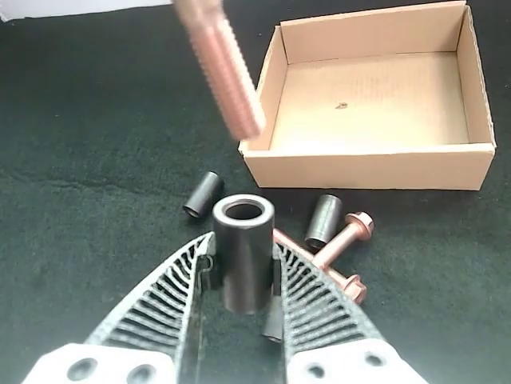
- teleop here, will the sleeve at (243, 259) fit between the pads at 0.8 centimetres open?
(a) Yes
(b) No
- (b) No
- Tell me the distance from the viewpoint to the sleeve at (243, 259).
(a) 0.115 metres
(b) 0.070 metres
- (a) 0.115 metres
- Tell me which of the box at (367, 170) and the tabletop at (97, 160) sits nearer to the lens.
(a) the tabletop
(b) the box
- (b) the box
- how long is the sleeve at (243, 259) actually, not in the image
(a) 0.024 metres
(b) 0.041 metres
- (b) 0.041 metres
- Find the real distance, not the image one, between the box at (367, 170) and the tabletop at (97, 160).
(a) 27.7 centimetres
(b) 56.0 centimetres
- (a) 27.7 centimetres
